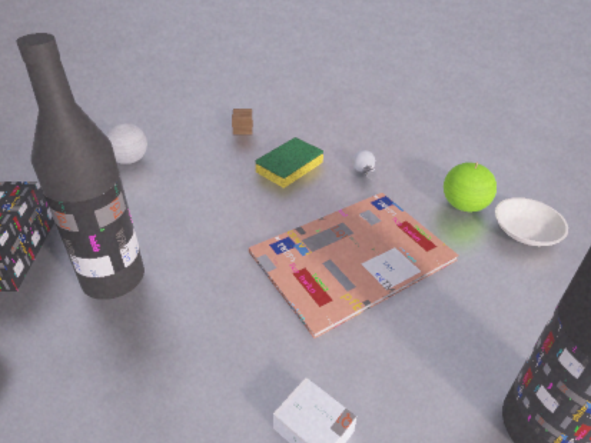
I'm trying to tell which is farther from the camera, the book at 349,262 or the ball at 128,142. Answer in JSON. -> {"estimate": "ball"}
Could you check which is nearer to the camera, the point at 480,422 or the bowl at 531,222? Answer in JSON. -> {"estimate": "point at 480,422"}
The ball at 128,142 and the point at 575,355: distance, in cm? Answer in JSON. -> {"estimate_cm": 64.7}
